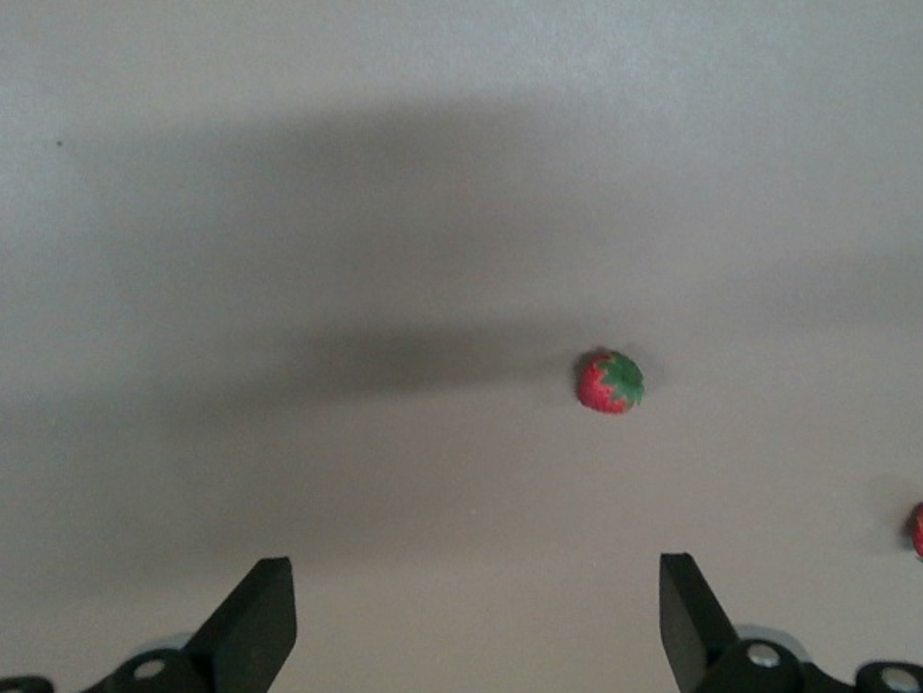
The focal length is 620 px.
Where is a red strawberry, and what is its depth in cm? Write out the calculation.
Position in the image: (608, 388)
Opposite edges: (579, 381), (642, 381)
Size in pixels = 642 - 579 = 63 px
Physical size ≈ 3.3 cm
Distance = focal length · physical size / size in pixels = 620 · 3.3 / 63 = 32.5 cm
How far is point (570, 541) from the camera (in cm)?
38.5
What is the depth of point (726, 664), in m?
0.102
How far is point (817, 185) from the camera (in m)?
0.307
